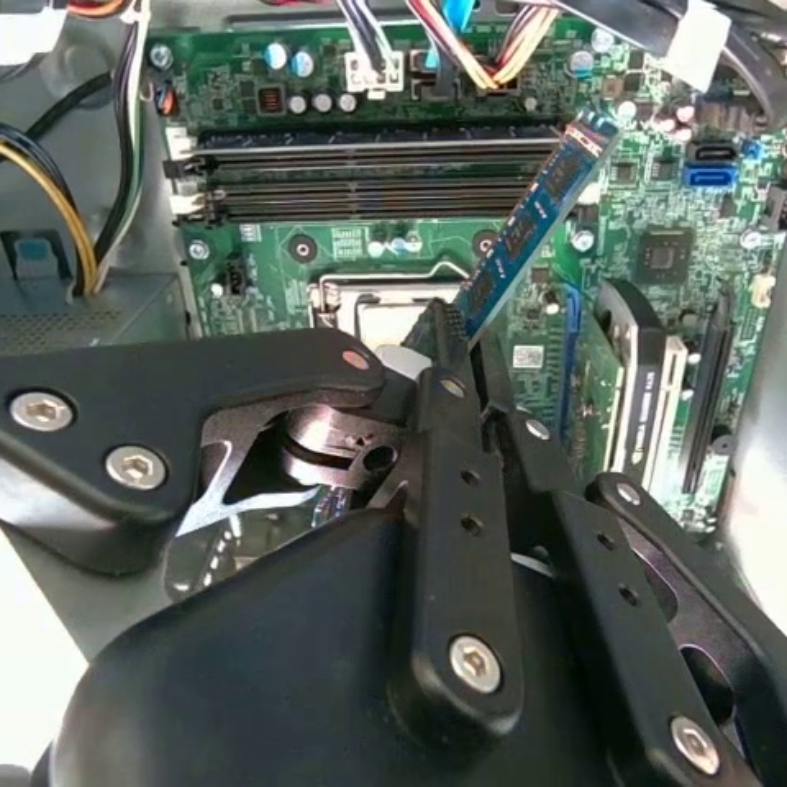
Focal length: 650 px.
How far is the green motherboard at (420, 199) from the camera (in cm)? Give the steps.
Physical size ≈ 25.6 cm
Endpoints: (158, 107), (764, 320)
Apparent size = √((764 − 158)² + (320 − 107)²) = 642 px
Distance = focal length × physical size ÷ apparent size = 650 × 25.6 ÷ 642 = 25.9 cm
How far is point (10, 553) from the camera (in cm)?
7.0
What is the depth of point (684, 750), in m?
0.066
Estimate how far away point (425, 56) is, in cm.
21.5
